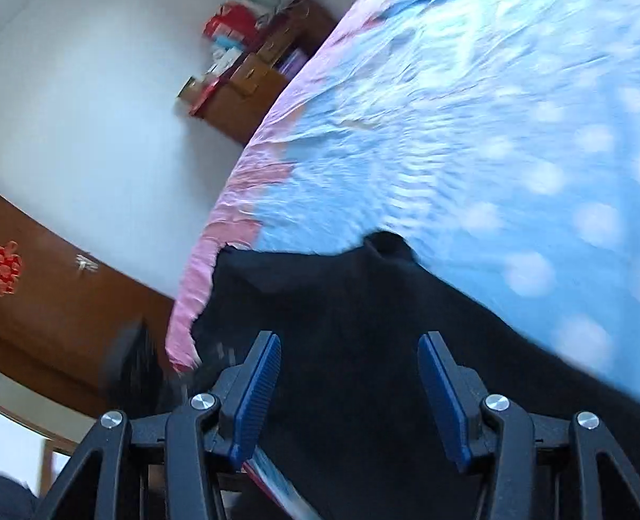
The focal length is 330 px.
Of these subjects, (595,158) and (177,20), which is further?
(177,20)

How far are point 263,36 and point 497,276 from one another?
7.377 ft

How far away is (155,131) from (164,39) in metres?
0.787

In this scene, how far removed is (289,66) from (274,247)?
1940 millimetres

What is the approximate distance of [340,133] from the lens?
0.466m

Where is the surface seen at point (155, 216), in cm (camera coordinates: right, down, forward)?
(-113.8, -29.0, 202.2)

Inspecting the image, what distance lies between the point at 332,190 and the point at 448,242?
20.4 centimetres

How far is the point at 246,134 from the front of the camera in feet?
7.026

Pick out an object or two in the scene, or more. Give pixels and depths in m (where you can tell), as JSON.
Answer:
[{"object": "pants", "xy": [396, 366], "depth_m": 0.215}, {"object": "brown door", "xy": [26, 292]}, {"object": "wooden cabinet", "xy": [248, 85], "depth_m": 1.732}]

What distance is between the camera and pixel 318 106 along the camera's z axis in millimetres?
567

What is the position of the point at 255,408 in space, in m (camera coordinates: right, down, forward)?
(-0.019, 0.042, 0.085)

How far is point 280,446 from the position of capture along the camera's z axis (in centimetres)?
27.2

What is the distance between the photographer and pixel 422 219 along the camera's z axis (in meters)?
0.268

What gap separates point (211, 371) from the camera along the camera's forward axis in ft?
1.000

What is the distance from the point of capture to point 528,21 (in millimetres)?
254

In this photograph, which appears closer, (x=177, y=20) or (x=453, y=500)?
(x=453, y=500)

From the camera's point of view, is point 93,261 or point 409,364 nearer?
point 409,364

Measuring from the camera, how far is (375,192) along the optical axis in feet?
1.105
